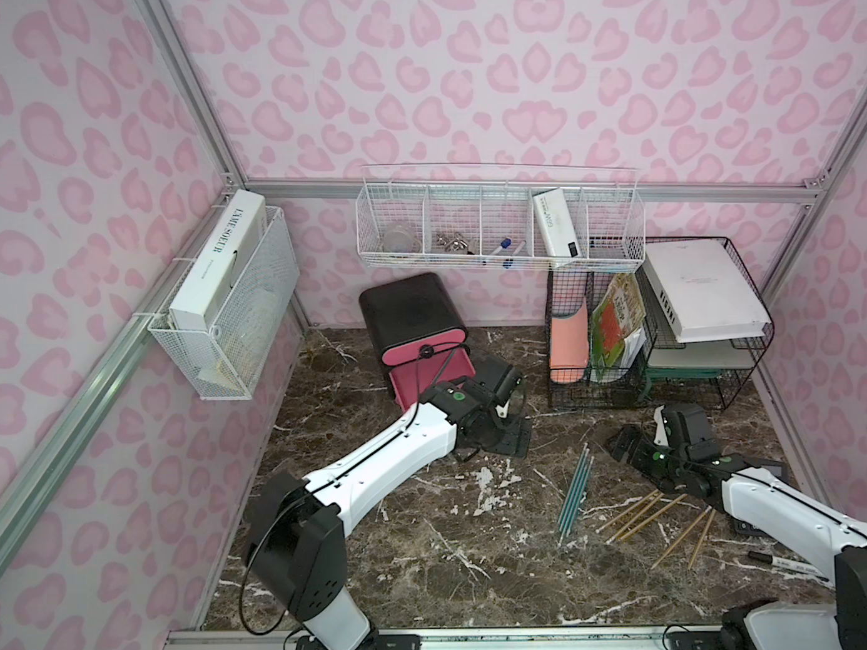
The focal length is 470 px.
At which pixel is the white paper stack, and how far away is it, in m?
(708, 296), 0.937 m
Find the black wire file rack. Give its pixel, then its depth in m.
(602, 335), 1.110 m
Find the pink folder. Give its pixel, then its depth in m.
(569, 337), 1.196 m
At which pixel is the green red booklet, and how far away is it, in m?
(620, 321), 1.034 m
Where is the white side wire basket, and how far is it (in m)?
(227, 361), 0.738 m
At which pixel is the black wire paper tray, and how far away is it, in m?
(732, 360), 0.923 m
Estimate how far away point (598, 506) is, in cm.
91.5
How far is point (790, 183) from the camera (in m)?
0.978
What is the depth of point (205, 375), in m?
0.787
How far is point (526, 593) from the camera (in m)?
0.818
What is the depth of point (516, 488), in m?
0.942
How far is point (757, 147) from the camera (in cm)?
92.5
